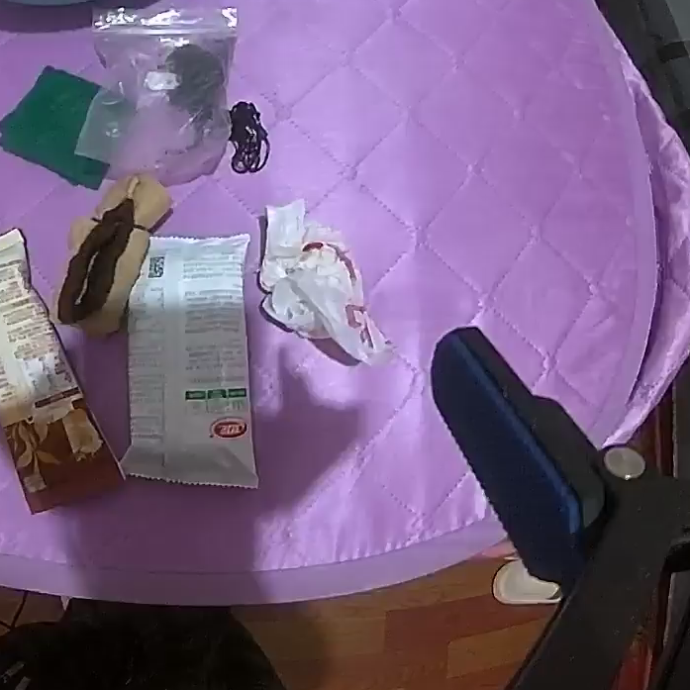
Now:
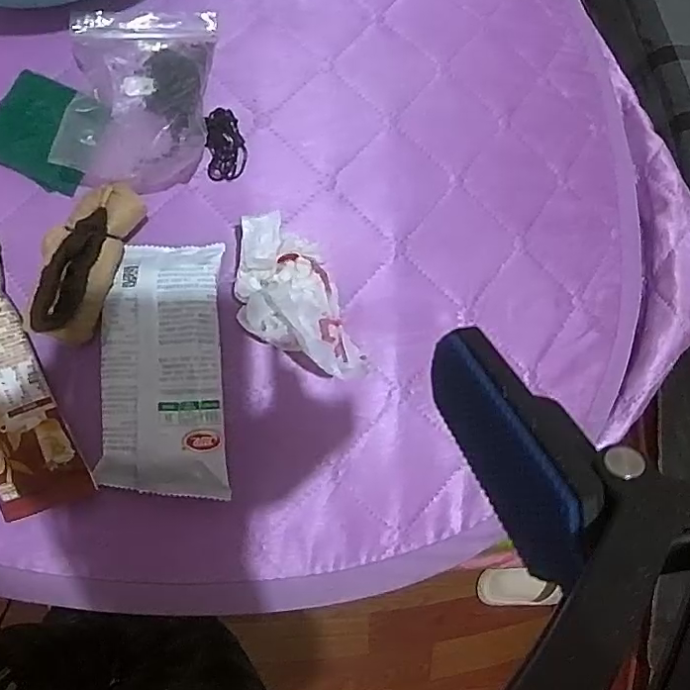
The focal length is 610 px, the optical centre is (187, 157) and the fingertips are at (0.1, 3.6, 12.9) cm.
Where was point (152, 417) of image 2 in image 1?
[180, 405]
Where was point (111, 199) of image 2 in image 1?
[137, 190]
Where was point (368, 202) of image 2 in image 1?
[388, 192]
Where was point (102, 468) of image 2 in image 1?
[129, 458]
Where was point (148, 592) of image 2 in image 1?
[173, 582]
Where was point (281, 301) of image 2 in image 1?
[308, 287]
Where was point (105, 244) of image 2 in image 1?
[132, 234]
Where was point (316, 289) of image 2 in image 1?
[341, 276]
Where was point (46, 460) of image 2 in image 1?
[73, 451]
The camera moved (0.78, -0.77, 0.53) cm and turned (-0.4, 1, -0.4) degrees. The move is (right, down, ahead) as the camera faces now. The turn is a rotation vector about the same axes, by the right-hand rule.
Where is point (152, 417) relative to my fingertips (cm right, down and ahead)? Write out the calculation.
In image 1: (180, 405)
Lens distortion: too large to triangulate
Depth by eye ≈ 29.7 cm
Right of the camera ≈ -1.8 cm
Down from the camera ≈ 13.5 cm
From the fingertips = (right, down, depth) - fingertips = (-1.8, 13.5, 29.7) - (0.1, 3.6, 12.9) = (-1.9, 9.9, 16.8) cm
Between the fingers? no
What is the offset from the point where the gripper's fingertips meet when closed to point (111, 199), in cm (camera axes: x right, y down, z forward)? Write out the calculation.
In image 1: (137, 190)
Lens distortion: small
Without the rotation = (137, 190) rotated by (0.4, -1, 0.4) degrees = (126, 185)
Disparity in x = 126 - 111 = 15 px
Pixels from centre = 126 - 187 = -61 px
Depth = (focal length * move right - pixels from centre * move ahead) / disparity = (610 * 0.78 - (-61) * 0.53) / 15 = (475.8 - (-32.33)) / 15 = 508.13 / 15 = 33.9 cm
Right of the camera = (x - centre x) * depth / focal length = (111 - 187) * 33.9 / 610 = -4.2 cm
Down from the camera = (y - centre y) * depth / focal length = (199 - 157) * 33.9 / 610 = 2.3 cm
From the fingertips = (right, down, depth) - fingertips = (-4.2, 2.3, 33.9) - (0.1, 3.6, 12.9) = (-4.3, -1.3, 21.0) cm
Between the fingers? no
